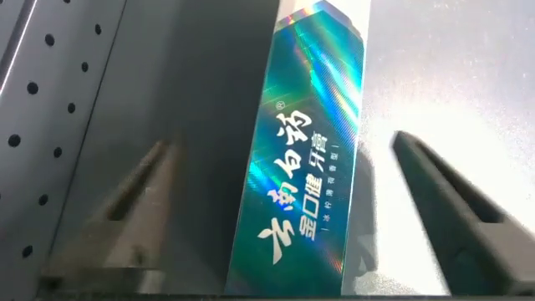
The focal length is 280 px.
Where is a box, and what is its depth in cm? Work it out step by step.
Pixel: (305, 167)
Edges: (252, 144), (356, 155)
Size in pixels = √((356 − 252)² + (155 − 144)²) = 105 px
Real size ≈ 3.7 cm
Distance from the camera = focal length × real size ÷ size in pixels = 280 × 3.7 ÷ 105 = 9.9 cm
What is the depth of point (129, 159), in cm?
15.1
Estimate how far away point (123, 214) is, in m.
0.082
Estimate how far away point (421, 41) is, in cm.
15.7
